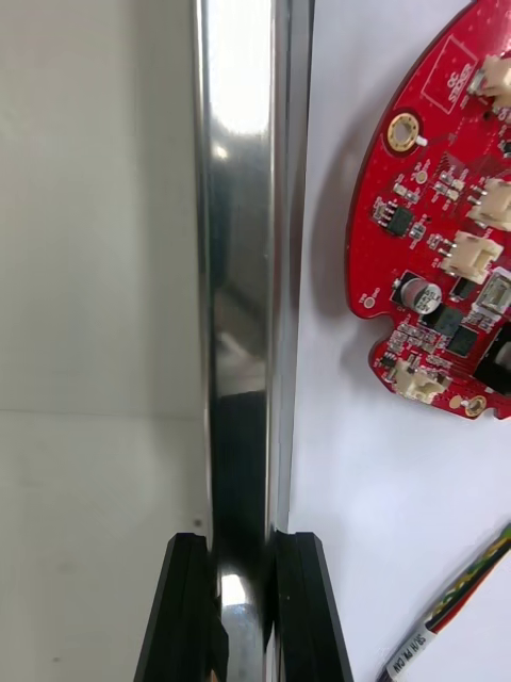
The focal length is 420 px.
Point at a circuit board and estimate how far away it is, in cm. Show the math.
Position in the image: (437, 246)
Edges: (428, 47), (428, 404)
Apparent span = 404 − 47 = 357 px
Actual span ≈ 8.8 cm
Depth = focal length × actual span / apparent span = 420 × 8.8 / 357 = 10.4 cm
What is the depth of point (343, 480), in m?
0.134
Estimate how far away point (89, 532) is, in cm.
13.9
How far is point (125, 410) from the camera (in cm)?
12.5
